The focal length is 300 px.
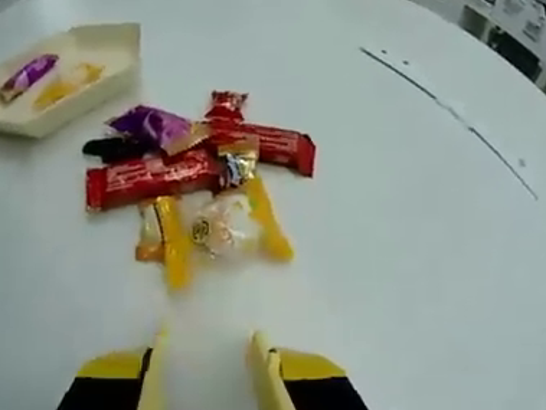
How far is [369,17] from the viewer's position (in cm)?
48.1

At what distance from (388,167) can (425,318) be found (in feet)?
0.389

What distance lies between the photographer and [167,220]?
158 millimetres

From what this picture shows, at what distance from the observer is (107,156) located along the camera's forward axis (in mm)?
192

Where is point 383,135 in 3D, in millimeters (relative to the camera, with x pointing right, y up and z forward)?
(99, 60, 253)

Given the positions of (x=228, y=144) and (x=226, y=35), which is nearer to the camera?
(x=228, y=144)

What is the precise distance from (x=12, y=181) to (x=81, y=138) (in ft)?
0.229

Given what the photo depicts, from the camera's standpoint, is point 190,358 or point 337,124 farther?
point 337,124

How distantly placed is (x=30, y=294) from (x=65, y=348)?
43 mm

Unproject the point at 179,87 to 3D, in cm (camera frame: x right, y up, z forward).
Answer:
(-8.4, 11.2, 26.1)

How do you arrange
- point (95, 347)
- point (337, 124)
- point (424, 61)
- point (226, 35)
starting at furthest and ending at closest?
point (424, 61) → point (226, 35) → point (337, 124) → point (95, 347)

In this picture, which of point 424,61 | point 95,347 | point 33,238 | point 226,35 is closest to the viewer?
point 95,347

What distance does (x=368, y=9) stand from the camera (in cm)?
52.6

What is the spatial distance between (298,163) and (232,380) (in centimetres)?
14.2

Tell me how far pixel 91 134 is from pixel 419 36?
57.7 cm

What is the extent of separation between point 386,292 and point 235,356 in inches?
3.68

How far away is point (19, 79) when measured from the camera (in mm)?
232

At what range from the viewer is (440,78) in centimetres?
36.1

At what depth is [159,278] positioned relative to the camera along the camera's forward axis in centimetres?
15.3

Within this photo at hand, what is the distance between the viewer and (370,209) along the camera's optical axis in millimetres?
201

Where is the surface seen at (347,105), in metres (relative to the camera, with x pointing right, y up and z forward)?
(0.073, 0.093, 0.273)

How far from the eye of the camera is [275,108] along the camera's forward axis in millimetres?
254
